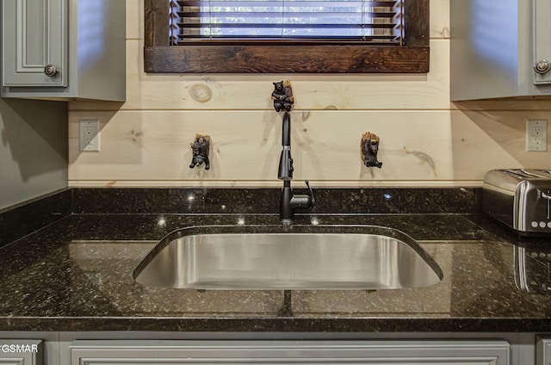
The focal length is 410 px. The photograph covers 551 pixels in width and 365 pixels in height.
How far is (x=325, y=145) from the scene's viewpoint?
1446mm

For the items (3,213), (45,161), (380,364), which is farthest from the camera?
(45,161)

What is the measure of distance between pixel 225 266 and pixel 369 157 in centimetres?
60

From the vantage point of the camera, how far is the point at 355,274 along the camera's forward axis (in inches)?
49.5

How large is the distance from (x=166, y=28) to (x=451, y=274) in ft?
3.88

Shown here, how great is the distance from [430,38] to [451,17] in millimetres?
93

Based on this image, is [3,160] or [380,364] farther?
[3,160]

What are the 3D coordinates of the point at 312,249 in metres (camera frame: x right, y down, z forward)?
(0.12, 0.21, 1.27)

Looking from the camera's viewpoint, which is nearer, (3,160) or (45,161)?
(3,160)

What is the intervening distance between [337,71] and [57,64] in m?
0.86

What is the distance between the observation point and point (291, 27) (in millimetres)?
1476

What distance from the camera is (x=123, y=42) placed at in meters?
1.41

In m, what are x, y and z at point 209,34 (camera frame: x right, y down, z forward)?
(-0.24, -0.53, 1.48)

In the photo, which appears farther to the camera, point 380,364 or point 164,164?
point 164,164

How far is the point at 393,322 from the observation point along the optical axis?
69 cm

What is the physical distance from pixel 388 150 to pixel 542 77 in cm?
53

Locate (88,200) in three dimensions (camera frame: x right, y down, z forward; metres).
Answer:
(-0.65, 0.06, 1.43)

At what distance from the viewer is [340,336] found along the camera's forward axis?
0.72 meters

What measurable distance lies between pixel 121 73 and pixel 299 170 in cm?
69

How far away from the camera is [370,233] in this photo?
1.27 m

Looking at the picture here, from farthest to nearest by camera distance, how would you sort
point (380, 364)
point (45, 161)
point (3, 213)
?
point (45, 161)
point (3, 213)
point (380, 364)

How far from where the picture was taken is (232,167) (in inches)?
57.2

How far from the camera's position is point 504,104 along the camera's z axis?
1429 millimetres
